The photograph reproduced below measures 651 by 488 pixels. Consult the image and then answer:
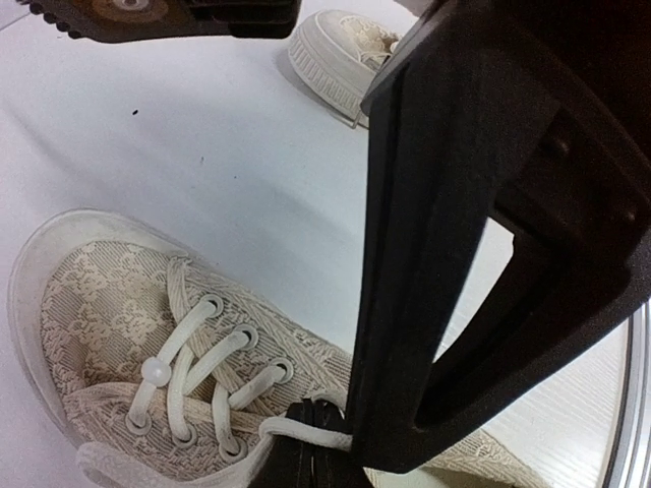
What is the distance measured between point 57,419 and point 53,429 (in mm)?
54

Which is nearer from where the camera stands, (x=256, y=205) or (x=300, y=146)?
(x=256, y=205)

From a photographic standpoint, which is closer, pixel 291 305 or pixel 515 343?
pixel 515 343

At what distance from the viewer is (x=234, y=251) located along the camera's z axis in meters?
0.177

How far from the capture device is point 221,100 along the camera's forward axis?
22.7 centimetres

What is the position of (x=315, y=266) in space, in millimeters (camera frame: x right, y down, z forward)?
(0, 16, 185)

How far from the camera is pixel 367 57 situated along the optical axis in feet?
0.704

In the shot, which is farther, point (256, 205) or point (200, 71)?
point (200, 71)

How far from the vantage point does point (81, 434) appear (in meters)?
0.082

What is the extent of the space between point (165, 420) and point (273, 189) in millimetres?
143

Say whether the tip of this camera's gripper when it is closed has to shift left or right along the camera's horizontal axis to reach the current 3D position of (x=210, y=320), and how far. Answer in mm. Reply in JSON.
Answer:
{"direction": "left", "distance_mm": 35}

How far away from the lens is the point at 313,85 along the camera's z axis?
24.2cm

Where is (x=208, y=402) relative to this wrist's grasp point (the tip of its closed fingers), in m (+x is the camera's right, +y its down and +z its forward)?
(-0.033, -0.002, 0.000)

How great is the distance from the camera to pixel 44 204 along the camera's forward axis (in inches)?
6.24

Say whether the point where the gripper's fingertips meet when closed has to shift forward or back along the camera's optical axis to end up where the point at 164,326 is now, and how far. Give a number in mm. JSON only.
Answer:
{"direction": "forward", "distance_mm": 26}

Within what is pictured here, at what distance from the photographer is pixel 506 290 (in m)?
0.071

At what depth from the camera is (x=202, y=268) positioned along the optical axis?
121 mm

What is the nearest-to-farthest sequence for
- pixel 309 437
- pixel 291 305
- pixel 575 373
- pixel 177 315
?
pixel 309 437
pixel 177 315
pixel 291 305
pixel 575 373

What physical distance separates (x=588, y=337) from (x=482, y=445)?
61 millimetres

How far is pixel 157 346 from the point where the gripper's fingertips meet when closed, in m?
0.064

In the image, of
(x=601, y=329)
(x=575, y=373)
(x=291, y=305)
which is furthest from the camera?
(x=575, y=373)

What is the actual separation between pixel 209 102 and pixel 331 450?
0.226 metres

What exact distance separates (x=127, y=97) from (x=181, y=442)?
0.739 feet

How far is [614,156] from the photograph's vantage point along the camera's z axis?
0.121 ft

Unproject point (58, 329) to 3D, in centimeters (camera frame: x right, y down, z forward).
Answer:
(-8.9, 3.2, 9.3)

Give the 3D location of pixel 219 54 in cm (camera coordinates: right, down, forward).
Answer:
(-8.1, -15.2, 25.3)

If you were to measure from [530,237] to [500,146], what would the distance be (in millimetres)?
36
